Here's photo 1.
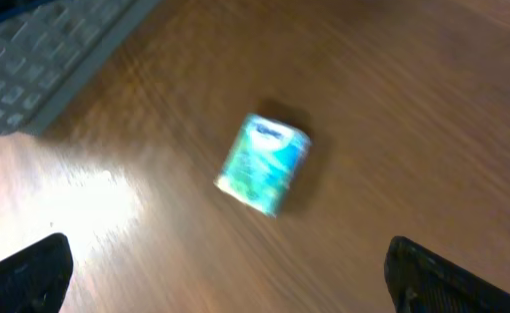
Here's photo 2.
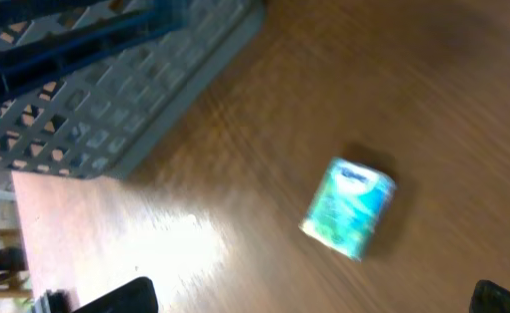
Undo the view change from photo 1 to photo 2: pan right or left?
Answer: Right.
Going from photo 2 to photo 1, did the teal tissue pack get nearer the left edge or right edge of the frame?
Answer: Left edge.
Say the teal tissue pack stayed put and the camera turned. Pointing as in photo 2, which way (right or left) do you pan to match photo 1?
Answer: Right.
